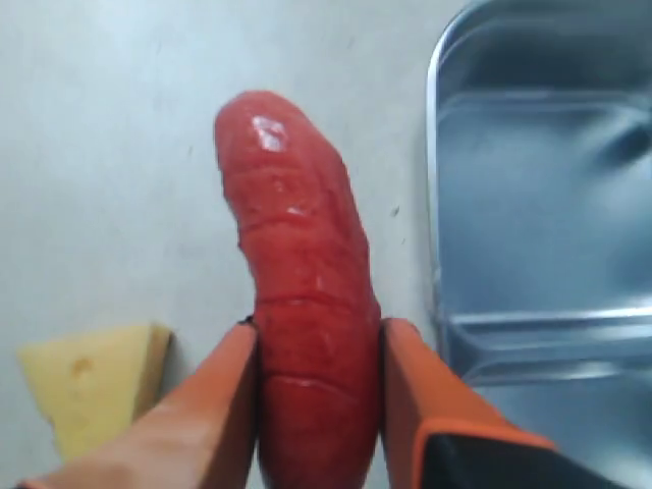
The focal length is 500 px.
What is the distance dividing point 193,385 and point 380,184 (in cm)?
17.0

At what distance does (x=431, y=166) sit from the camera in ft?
0.796

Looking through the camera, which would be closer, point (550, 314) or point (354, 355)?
point (354, 355)

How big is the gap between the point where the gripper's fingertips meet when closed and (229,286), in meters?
0.114

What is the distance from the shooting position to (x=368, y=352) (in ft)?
0.325

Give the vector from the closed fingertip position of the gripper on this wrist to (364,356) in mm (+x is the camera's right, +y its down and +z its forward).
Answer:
(8, -6, -23)

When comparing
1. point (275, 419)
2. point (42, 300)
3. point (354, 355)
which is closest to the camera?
point (275, 419)

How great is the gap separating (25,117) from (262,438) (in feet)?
0.738

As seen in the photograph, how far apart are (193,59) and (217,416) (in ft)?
0.686

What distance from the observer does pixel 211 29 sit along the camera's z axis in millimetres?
250

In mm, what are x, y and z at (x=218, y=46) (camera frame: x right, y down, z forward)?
(-52, -87, 248)

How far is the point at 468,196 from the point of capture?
0.791 feet

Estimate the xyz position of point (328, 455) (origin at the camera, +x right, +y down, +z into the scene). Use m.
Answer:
(0.001, 0.042, 0.090)

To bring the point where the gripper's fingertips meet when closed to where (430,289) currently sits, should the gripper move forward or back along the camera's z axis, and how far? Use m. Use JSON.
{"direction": "forward", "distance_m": 0.111}

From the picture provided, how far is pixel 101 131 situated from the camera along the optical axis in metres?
0.237

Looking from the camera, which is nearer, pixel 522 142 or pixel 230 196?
pixel 230 196

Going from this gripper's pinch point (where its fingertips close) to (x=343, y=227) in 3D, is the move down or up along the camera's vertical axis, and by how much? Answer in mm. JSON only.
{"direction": "up", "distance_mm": 31}

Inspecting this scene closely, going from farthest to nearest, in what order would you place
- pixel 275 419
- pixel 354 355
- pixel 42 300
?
pixel 42 300 > pixel 354 355 > pixel 275 419

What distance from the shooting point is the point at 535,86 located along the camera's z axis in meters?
0.247

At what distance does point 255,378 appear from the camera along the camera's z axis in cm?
9.7

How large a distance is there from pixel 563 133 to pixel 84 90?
0.233m

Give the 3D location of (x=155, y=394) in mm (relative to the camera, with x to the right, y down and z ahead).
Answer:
(-69, 70, 205)

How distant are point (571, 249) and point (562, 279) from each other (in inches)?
0.61

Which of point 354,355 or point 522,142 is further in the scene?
point 522,142

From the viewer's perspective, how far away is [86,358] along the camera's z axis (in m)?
0.183

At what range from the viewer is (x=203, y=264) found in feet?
0.748

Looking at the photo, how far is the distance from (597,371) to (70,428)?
0.218 m
